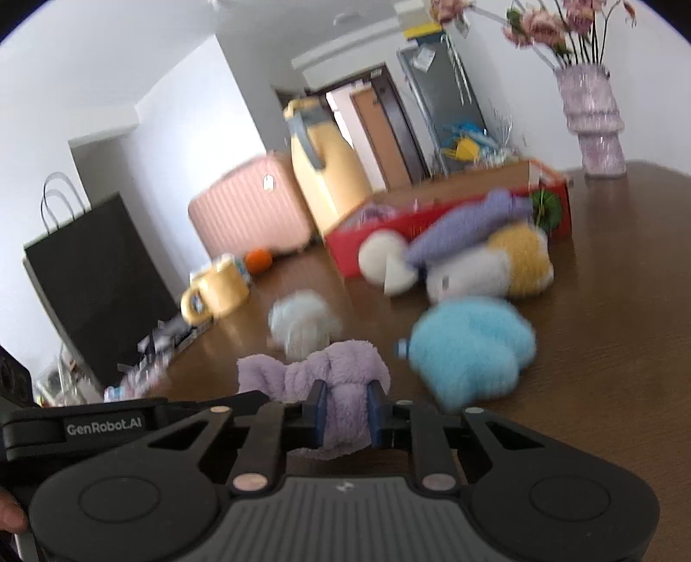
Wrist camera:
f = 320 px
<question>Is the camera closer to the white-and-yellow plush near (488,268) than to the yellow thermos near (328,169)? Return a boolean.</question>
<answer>true</answer>
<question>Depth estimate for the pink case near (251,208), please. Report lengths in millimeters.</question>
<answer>Looks like 706 mm.</answer>
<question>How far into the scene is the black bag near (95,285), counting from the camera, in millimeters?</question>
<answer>485 mm or so.</answer>
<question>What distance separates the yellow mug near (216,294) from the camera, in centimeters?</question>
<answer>Its depth is about 55.1 cm.</answer>
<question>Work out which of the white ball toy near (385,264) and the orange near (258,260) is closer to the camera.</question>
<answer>The closer one is the white ball toy.</answer>
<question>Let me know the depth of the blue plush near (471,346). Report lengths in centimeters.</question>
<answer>About 19.3 cm.</answer>
